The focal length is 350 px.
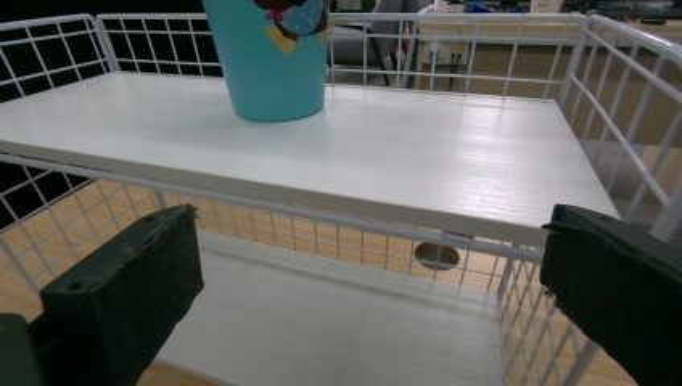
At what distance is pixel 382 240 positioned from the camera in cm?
42.5

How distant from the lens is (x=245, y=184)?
0.521ft

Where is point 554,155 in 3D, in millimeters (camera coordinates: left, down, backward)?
(-106, -19, -172)

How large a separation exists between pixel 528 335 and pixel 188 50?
1413 millimetres

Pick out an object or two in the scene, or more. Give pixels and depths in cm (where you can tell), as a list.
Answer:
- white wire rack (451, 171)
- teal cup (267, 55): 18.7 cm

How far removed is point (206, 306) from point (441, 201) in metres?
0.29

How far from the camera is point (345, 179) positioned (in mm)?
156

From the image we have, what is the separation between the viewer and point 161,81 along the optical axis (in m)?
0.31

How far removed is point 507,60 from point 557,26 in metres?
0.19

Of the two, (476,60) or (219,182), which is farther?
(476,60)

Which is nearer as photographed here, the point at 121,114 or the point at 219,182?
the point at 219,182

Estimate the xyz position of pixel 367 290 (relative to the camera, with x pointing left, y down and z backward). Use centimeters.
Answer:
(-2.8, 9.7, -35.0)

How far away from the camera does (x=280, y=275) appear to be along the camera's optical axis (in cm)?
37.2

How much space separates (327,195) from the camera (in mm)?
147

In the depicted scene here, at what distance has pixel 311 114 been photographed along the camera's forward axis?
220 mm

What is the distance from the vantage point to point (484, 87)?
1.47 metres

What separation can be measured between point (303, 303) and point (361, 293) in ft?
0.19

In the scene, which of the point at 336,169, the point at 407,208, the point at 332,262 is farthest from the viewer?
the point at 332,262
